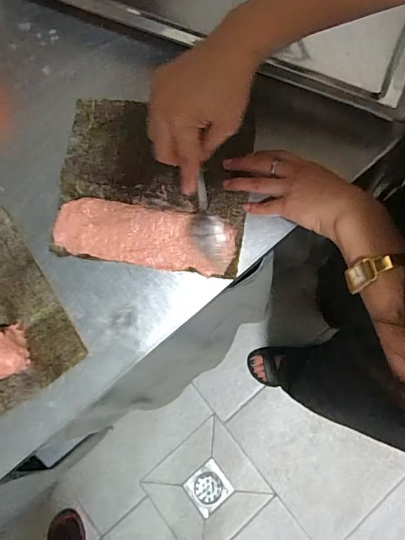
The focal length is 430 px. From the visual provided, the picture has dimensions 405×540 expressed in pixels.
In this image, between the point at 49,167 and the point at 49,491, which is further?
the point at 49,491

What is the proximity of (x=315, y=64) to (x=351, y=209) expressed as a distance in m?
0.23

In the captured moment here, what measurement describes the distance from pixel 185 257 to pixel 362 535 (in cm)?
110.7

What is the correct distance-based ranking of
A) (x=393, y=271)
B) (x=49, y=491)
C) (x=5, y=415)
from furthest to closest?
(x=49, y=491)
(x=5, y=415)
(x=393, y=271)

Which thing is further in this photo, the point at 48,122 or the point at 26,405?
the point at 48,122

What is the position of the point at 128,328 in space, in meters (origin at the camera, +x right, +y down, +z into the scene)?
(-0.071, 0.053, 0.453)

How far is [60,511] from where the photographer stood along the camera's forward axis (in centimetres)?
123.2

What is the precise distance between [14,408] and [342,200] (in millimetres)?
356

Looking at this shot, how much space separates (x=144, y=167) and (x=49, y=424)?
0.891 feet

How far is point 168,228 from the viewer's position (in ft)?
1.48

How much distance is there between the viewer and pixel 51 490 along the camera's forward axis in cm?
121.7

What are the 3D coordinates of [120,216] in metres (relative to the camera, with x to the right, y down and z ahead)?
(-0.083, -0.061, 0.457)

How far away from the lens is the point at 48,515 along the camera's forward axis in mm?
1223

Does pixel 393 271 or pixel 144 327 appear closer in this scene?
pixel 393 271

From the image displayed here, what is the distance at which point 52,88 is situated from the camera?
0.50 meters

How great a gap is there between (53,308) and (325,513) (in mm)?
1057

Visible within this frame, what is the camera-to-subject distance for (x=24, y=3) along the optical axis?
0.53m

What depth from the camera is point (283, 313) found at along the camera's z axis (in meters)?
1.22

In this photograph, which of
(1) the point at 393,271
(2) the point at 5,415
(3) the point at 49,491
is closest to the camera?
(1) the point at 393,271

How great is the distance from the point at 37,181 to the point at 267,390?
93.9 cm

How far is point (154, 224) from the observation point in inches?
17.83

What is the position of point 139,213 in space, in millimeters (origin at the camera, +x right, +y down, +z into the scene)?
(-63, -64, 454)

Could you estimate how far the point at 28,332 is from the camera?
0.46 m
